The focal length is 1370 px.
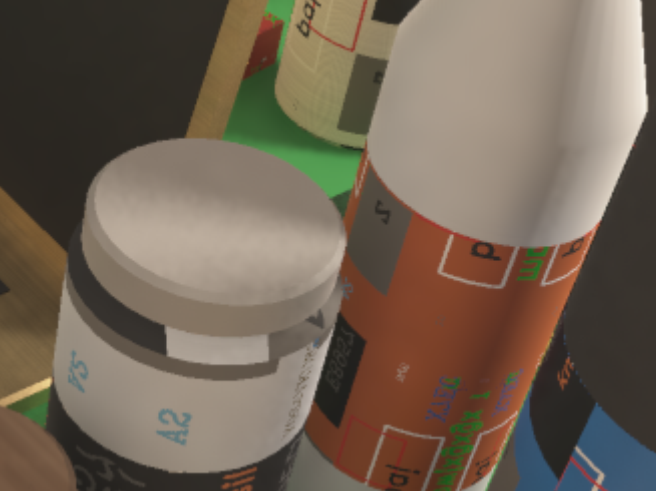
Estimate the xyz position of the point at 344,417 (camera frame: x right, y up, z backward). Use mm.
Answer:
(5, -56, -446)

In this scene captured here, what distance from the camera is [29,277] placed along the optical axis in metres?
0.540

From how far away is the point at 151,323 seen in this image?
0.352 meters

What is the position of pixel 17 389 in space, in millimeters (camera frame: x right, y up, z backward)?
(-109, -51, -495)

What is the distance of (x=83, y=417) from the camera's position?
37.9 cm

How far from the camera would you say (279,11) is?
765mm

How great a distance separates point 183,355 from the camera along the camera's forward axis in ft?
1.151

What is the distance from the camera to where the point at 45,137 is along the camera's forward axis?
1.766 feet

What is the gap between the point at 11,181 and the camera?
0.559m

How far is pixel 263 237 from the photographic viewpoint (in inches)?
14.30

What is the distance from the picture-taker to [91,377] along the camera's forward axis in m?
0.368
